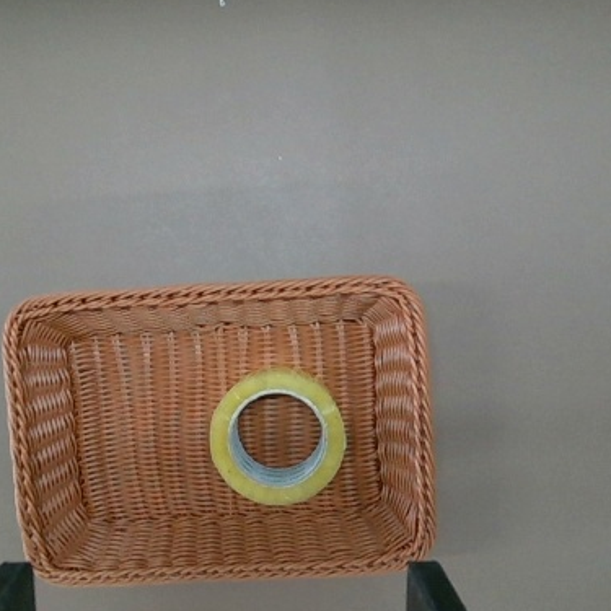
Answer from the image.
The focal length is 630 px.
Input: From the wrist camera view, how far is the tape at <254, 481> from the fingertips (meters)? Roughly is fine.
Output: 0.36 meters
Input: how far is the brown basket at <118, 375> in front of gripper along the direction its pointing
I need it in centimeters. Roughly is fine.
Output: 40 centimeters
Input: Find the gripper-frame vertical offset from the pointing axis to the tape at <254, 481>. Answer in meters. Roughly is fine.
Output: Down by 0.09 meters
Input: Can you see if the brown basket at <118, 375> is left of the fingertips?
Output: Yes
